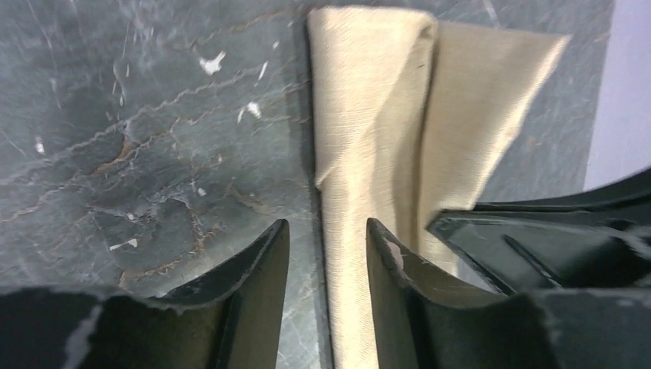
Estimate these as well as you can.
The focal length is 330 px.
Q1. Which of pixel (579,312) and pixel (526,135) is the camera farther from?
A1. Pixel (526,135)

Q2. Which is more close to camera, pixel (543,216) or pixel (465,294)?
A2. Pixel (465,294)

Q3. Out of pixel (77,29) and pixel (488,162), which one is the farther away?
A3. Pixel (488,162)

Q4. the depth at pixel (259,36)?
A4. 14.2 cm

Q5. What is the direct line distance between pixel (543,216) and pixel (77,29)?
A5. 20.3 cm

